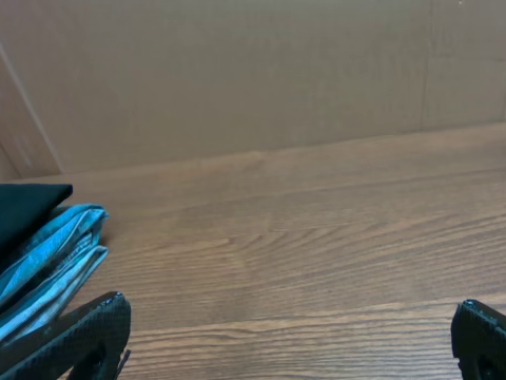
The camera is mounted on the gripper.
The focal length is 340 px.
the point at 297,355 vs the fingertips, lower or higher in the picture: Lower
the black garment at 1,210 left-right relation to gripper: Left
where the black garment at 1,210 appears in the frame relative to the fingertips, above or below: Above
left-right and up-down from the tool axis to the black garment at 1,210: Left: 11.0 in, down: 3.4 in
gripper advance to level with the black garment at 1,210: 8.3 in
